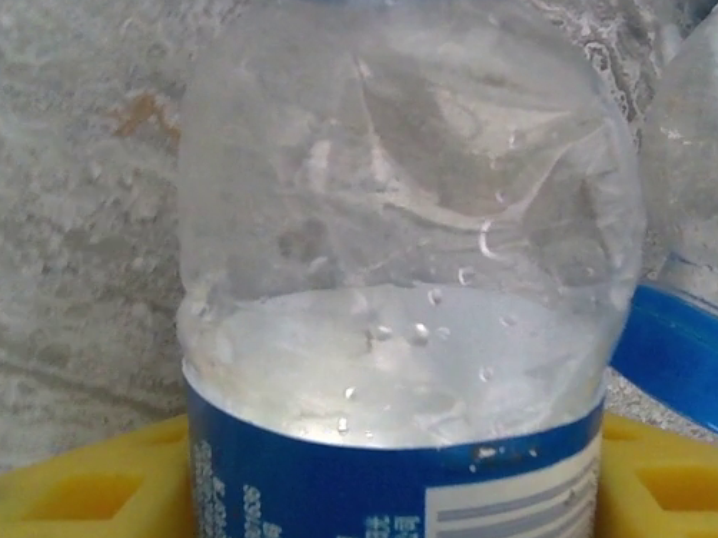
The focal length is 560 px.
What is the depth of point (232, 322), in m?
0.06
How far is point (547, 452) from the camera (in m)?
0.06
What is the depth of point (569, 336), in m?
0.06
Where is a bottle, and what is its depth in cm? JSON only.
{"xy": [414, 206], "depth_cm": 6.5}
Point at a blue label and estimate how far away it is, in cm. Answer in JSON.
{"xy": [282, 502], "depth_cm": 5.4}
